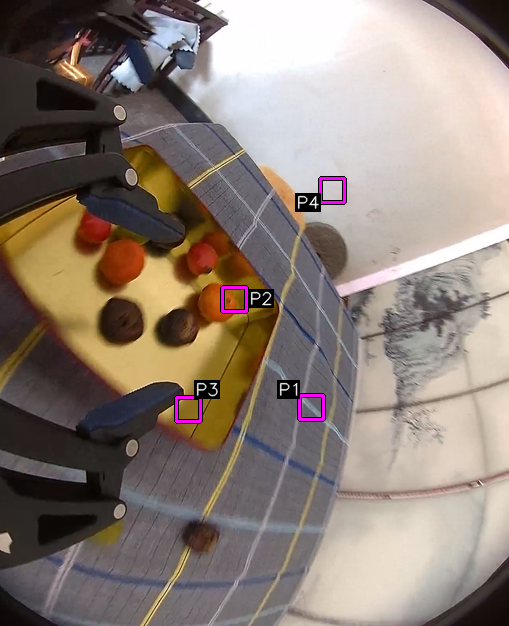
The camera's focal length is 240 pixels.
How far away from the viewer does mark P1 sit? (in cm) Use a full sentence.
Along the camera's viewing axis, mark P1 is 36.8 cm out.
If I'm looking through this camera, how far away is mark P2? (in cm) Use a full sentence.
From where the picture was taken, mark P2 is about 24.6 cm away.
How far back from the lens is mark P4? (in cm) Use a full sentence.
In camera coordinates, mark P4 has a depth of 140.1 cm.
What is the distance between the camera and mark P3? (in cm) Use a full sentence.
The camera depth at mark P3 is 20.7 cm.
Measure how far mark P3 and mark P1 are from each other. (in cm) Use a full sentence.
The distance of mark P3 from mark P1 is about 24.0 cm.
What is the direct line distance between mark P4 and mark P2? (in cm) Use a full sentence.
As the crow flies, mark P4 to mark P2 is 153.5 cm.
